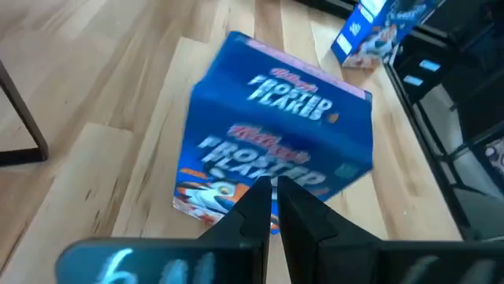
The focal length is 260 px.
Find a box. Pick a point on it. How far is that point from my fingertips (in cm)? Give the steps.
Where the fingertips would meet: at (277, 189), depth ≈ 11.0 cm
Box: at (279, 121), depth ≈ 9.0 cm
Forward = object depth - fingertip depth = 9.0 - 11.0 = -2.0 cm
Right of the fingertips ≈ -0.1 cm
Down from the fingertips ≈ -2.7 cm
Straight-line distance = √(forward² + right² + down²) = √((-2.0)² + (-0.1)² + (-2.7)²) = 3.4 cm
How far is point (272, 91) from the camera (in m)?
0.09
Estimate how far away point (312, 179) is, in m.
0.11
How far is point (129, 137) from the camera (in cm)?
20.1
